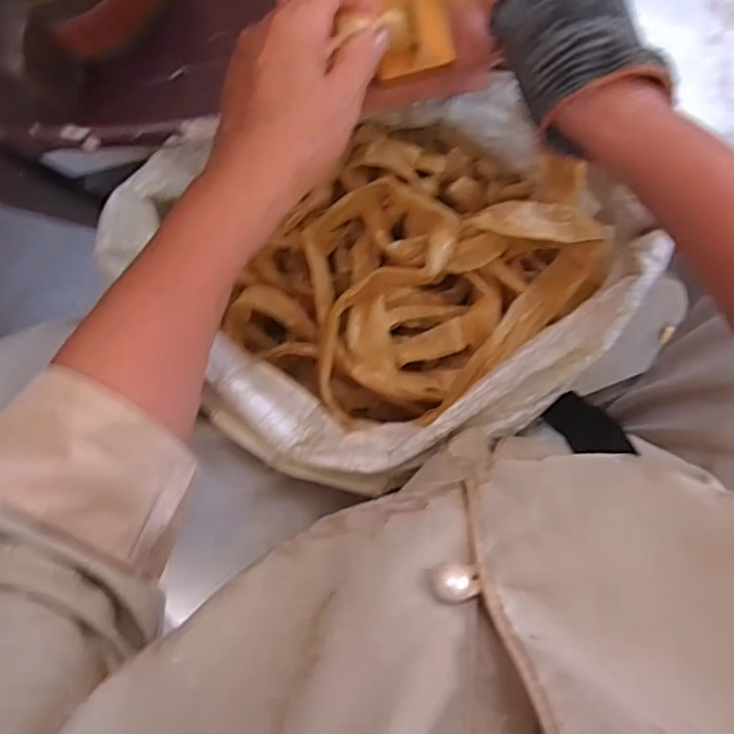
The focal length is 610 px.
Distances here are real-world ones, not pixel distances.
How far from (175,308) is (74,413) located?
0.064 m

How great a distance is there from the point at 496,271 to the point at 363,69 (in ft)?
0.543

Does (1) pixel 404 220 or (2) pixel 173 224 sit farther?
(1) pixel 404 220

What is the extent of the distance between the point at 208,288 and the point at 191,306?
0.012m

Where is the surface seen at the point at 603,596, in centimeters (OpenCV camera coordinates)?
(6.7, 6.4, 17.2)

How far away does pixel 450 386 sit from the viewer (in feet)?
1.341

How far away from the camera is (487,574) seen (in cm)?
18.4

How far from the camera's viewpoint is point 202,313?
295mm

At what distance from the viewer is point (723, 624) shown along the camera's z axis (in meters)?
0.162

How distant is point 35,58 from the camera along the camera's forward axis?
352mm

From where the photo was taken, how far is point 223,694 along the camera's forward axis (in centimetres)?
18.5

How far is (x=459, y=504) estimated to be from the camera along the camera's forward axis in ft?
0.673

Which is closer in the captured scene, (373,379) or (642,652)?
(642,652)

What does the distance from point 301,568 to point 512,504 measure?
73 mm

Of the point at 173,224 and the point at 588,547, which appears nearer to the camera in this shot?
the point at 588,547

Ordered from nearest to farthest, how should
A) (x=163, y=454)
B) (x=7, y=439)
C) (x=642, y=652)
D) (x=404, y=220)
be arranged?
1. (x=642, y=652)
2. (x=7, y=439)
3. (x=163, y=454)
4. (x=404, y=220)

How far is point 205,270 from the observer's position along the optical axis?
0.930 feet

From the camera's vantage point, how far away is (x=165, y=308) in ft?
0.946

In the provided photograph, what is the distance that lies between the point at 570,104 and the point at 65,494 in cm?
29.4

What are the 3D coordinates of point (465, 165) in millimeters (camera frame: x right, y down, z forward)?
(73, -148, 437)

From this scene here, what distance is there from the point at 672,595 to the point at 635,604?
0.034 ft

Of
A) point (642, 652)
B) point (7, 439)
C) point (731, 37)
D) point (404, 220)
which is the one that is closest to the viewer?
point (642, 652)

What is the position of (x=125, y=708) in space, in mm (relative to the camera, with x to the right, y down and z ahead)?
(-72, 103, 191)
